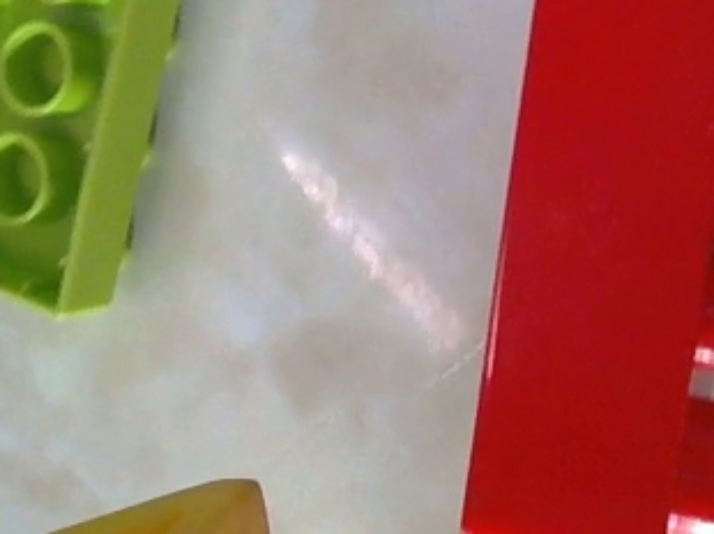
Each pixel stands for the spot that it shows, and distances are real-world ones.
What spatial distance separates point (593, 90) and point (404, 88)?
45 mm

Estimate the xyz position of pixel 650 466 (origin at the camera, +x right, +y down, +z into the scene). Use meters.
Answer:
(0.026, 0.018, 0.079)

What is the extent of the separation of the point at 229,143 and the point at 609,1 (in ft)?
0.228

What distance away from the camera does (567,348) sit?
0.082m

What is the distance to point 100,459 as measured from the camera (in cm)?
14.9

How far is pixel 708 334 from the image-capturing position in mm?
79

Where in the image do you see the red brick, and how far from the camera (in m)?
(618, 222), 0.078 m

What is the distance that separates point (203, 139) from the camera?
0.135 metres

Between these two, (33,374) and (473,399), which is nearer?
(473,399)

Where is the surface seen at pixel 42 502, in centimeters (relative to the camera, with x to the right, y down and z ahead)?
(-4.8, 3.6, 15.5)

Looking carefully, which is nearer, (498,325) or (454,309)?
(498,325)

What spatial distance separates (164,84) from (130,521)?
0.072 metres

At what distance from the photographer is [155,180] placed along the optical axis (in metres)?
0.140

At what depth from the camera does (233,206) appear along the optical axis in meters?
0.134

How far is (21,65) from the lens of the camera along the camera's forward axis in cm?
13.5

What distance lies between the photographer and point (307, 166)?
0.128 m

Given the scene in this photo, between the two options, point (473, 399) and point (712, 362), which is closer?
point (712, 362)

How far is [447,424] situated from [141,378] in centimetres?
4.9
